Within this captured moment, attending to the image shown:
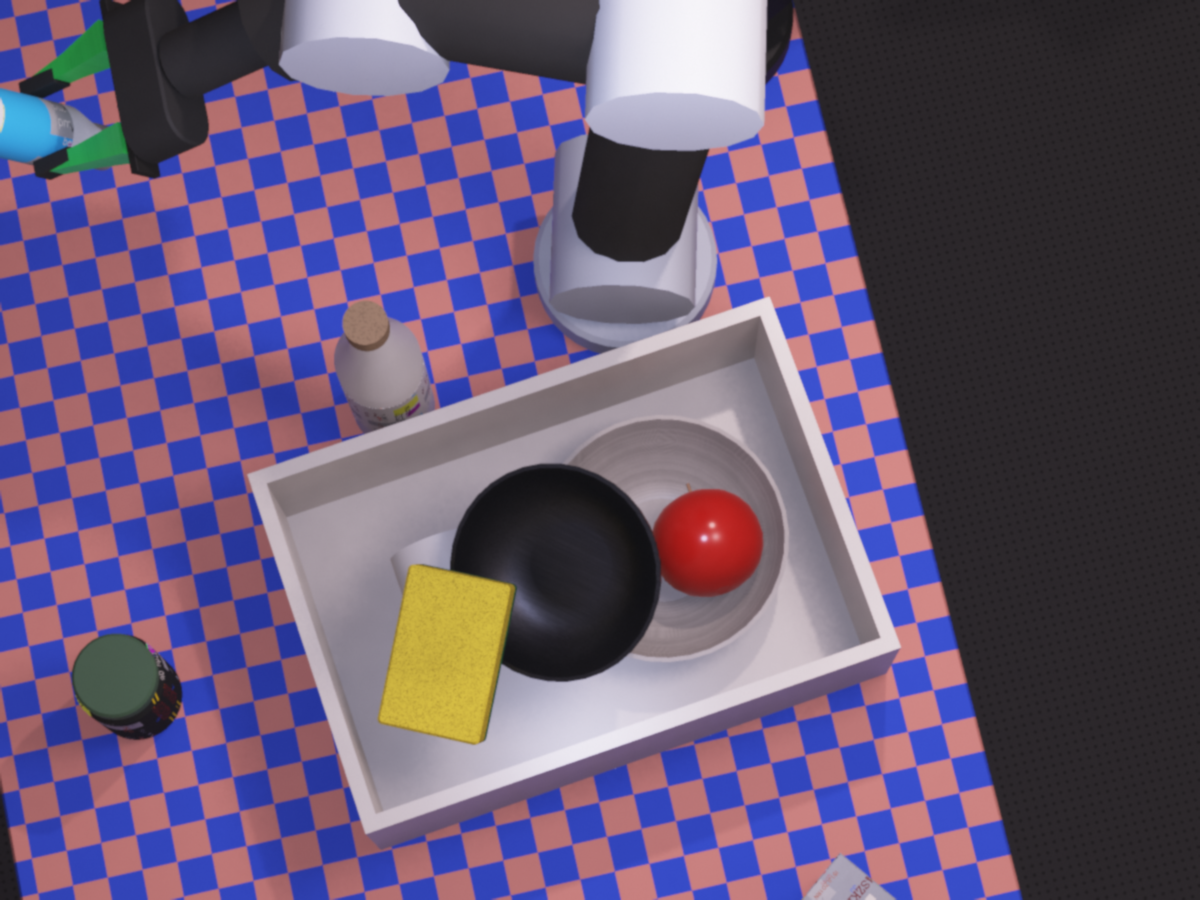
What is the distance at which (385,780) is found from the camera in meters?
2.090

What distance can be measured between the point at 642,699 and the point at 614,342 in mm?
257

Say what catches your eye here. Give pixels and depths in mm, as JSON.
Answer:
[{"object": "bottle", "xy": [40, 127], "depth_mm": 1877}, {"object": "bowl", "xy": [563, 568], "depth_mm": 2031}]

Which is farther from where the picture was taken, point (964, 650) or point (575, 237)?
point (964, 650)

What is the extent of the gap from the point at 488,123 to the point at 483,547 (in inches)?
13.94

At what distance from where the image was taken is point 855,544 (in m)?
2.004

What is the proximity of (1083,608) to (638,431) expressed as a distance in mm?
814

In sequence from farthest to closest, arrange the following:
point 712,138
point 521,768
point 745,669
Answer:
point 745,669 > point 521,768 > point 712,138

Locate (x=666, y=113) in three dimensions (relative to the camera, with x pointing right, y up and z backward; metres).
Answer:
(0.038, 0.190, -1.665)

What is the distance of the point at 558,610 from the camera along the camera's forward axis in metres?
2.035

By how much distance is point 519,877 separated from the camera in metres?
2.077

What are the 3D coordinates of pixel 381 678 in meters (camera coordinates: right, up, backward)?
(-0.156, -0.163, -2.106)

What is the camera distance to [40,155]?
6.202ft

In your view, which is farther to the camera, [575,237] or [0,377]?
[0,377]

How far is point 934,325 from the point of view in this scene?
2838mm

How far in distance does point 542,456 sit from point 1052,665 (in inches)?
31.59

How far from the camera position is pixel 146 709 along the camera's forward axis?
2.016m

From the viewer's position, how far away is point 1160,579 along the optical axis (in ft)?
9.122
